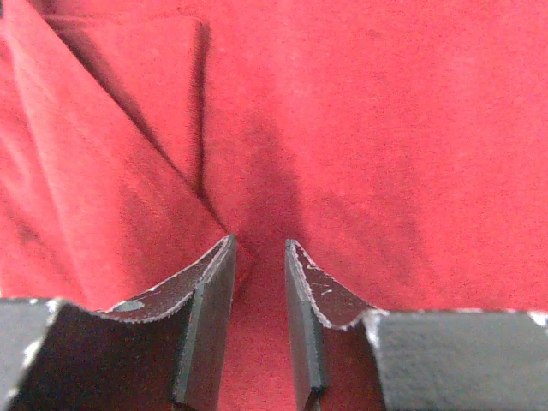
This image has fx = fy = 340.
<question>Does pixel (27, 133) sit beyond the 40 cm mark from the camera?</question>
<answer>no</answer>
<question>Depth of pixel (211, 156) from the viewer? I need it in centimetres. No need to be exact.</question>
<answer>Close to 17 cm.</answer>
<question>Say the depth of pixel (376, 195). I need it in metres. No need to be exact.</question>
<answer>0.15 m, roughly.</answer>
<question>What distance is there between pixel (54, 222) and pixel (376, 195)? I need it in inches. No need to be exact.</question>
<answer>That's roughly 7 in.</answer>
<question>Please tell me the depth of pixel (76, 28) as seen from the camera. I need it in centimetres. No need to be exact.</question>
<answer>I'd estimate 19 cm.</answer>
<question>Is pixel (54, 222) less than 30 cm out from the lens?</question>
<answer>yes</answer>
